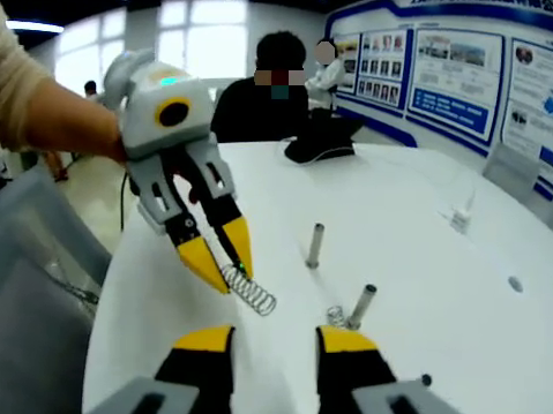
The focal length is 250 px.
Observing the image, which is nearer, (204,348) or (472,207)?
(204,348)

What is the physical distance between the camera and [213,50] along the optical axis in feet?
12.29

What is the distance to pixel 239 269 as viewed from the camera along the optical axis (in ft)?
0.58

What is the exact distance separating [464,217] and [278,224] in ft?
1.13

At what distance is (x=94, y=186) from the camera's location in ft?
7.50

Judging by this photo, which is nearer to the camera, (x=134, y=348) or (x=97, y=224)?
(x=134, y=348)

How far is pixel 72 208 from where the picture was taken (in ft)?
0.74

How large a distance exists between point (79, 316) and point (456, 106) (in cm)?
274.2

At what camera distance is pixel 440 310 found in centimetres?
22.2

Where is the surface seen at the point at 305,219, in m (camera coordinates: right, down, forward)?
(0.045, 0.020, 0.378)

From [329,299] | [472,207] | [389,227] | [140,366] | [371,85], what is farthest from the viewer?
[371,85]

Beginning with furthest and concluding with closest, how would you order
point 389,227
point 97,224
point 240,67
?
point 240,67, point 97,224, point 389,227

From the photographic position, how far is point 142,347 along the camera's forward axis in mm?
172

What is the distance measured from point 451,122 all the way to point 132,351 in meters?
2.68

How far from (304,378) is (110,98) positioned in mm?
263

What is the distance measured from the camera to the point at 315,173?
1.787 feet

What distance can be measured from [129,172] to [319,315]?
21.9cm

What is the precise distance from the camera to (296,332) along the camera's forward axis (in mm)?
208

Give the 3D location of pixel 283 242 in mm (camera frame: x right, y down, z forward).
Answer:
(9, 48, 325)

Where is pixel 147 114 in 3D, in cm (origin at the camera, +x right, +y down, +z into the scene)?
(-8.6, -6.2, 13.8)

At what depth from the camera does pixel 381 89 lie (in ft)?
9.13

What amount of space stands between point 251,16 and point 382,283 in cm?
497.3

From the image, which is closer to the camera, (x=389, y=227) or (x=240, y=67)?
(x=389, y=227)
